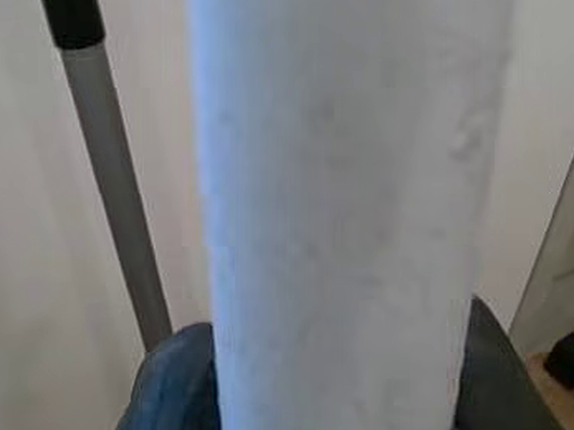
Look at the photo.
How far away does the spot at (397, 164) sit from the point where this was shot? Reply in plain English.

From the viewpoint of this photo, the spot at (397, 164) is 5.5 centimetres away.

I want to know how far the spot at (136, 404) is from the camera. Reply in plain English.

The estimated depth of the spot at (136, 404) from the camera is 6.9 centimetres.

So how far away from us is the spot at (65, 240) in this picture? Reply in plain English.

Looking through the camera, the spot at (65, 240) is about 42.6 centimetres away.

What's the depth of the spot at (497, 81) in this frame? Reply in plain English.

In camera coordinates, the spot at (497, 81) has a depth of 5.7 centimetres.

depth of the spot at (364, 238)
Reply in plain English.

Looking through the camera, the spot at (364, 238) is about 5.7 centimetres away.

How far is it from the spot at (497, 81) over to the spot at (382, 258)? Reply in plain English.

distance from the spot at (497, 81) to the spot at (382, 258) is roughly 1.7 centimetres

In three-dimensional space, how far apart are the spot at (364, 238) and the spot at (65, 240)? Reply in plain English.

The spot at (364, 238) and the spot at (65, 240) sit about 39.9 centimetres from each other.

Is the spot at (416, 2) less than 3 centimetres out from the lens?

no

